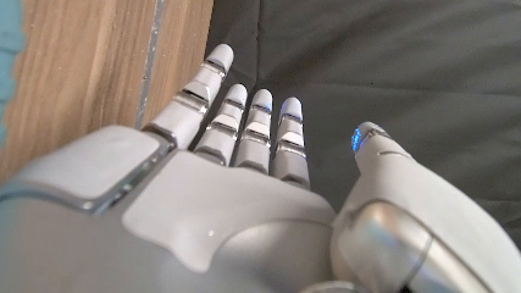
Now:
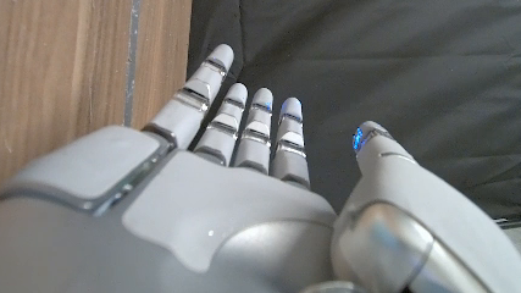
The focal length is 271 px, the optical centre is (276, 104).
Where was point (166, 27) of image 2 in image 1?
[184, 42]
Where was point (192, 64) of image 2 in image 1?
hidden
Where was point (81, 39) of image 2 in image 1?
[98, 60]
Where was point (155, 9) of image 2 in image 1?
[175, 24]
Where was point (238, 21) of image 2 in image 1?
[255, 38]
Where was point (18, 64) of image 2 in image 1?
[30, 91]
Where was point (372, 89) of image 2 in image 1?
[386, 119]
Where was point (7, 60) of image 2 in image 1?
[19, 88]
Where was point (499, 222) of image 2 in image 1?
hidden
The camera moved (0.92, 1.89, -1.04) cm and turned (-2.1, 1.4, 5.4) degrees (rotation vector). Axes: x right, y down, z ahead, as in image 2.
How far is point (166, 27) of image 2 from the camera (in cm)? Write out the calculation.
In image 1: (184, 42)
Lens distortion: small, but non-square pixels can throw off triangulation
Estimated depth ≈ 36.9 cm
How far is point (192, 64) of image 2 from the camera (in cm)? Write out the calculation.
In image 1: hidden, so can't triangulate
Estimated depth ≈ 54.6 cm
